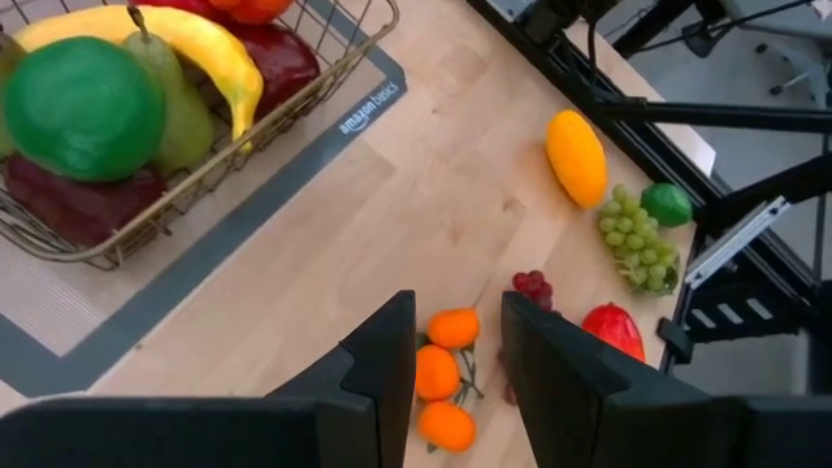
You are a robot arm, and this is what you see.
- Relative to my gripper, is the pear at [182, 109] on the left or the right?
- left
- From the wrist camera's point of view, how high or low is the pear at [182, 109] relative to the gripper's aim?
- 1.6 in up
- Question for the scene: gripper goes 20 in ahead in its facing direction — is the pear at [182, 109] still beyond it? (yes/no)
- no
